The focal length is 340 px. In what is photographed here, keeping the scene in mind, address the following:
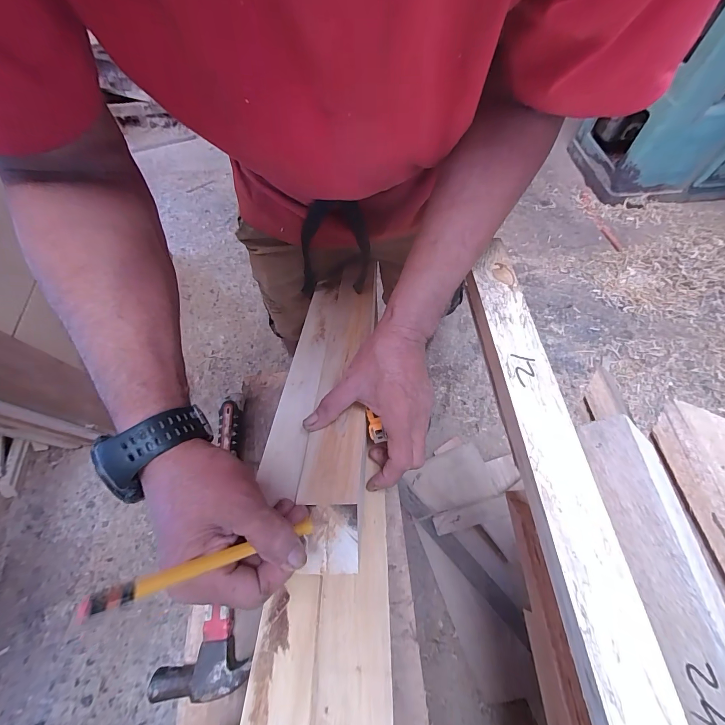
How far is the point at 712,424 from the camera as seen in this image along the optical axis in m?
0.330

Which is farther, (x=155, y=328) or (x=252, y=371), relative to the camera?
(x=252, y=371)

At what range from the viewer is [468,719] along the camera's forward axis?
0.795 meters

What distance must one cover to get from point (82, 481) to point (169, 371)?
1150 mm

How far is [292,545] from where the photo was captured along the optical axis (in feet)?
0.783

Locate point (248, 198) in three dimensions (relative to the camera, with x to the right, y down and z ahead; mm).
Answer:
(-158, -226, 476)

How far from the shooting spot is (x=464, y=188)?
0.313 m

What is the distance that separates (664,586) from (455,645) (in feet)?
2.645

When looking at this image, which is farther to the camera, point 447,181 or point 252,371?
point 252,371

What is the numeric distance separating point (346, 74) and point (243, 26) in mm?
59

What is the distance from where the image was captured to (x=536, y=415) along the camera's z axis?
0.305 metres

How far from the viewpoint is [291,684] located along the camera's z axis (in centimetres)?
24.2

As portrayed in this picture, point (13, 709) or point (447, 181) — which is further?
point (13, 709)

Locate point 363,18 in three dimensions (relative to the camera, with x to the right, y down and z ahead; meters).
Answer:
(0.001, -0.178, 0.179)

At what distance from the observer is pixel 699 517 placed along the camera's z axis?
0.931 ft

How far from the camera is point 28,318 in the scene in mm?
812

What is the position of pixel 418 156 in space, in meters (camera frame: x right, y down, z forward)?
(0.051, -0.187, 0.313)

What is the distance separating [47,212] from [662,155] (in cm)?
192.3

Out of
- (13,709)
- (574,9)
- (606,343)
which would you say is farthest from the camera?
(606,343)

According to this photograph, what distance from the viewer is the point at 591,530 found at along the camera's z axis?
0.257 metres

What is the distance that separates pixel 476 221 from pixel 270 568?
1.081 ft

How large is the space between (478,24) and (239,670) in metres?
0.567

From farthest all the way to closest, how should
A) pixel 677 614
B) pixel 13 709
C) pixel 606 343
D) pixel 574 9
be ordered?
pixel 606 343 > pixel 13 709 > pixel 677 614 > pixel 574 9
